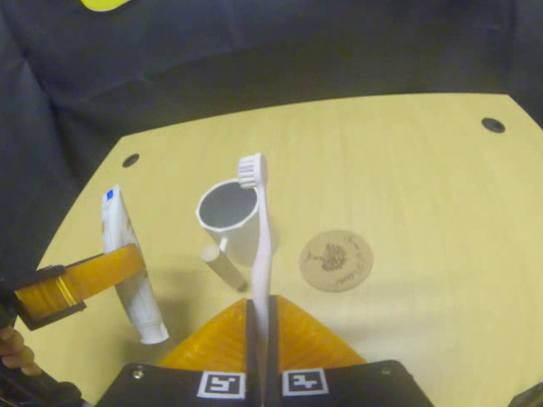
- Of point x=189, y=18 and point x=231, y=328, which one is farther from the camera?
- Point x=189, y=18
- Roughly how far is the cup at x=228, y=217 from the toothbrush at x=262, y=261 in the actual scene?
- 8.2 in
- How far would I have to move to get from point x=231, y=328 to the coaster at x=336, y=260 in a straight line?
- 9.6 in
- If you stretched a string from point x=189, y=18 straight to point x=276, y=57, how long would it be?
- 9.3 in
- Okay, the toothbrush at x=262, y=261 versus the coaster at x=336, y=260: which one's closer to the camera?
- The toothbrush
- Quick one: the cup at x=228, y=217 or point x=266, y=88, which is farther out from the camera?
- Point x=266, y=88
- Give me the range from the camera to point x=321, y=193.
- 16.6 in
